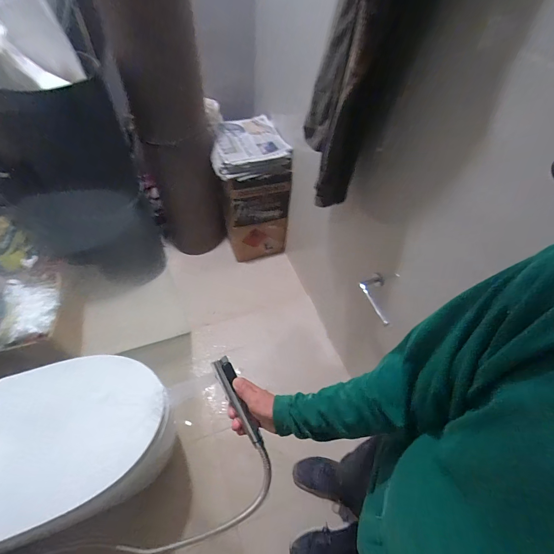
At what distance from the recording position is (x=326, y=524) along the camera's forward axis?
1.049 metres

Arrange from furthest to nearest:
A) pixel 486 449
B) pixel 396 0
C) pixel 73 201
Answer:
pixel 73 201 > pixel 396 0 > pixel 486 449

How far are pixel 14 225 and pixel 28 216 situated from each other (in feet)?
0.226

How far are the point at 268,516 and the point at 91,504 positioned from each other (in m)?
0.605

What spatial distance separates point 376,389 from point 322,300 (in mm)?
1131

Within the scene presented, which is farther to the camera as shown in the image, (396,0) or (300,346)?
(300,346)

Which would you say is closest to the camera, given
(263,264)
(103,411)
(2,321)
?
(103,411)

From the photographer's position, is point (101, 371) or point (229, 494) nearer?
point (101, 371)

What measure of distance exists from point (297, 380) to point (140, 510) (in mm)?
750

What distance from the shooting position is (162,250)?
170.1 centimetres

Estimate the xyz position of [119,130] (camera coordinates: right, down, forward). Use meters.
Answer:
(-0.664, -0.617, 1.286)

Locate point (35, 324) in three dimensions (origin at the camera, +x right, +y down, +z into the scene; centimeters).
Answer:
(-88.5, 17.5, 112.0)

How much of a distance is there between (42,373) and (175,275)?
0.762 metres

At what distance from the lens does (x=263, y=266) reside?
175.9 cm

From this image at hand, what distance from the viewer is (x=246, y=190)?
1401 mm

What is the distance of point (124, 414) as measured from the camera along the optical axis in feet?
2.689

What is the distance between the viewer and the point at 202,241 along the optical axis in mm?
1804

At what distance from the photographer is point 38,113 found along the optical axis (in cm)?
117.5

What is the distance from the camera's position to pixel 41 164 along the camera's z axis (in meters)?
1.313

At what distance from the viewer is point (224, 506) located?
1069mm

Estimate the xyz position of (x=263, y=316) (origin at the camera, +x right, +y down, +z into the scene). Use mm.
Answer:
(-68, 198, 1544)

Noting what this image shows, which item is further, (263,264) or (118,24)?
(263,264)

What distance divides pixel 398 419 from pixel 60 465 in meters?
0.819
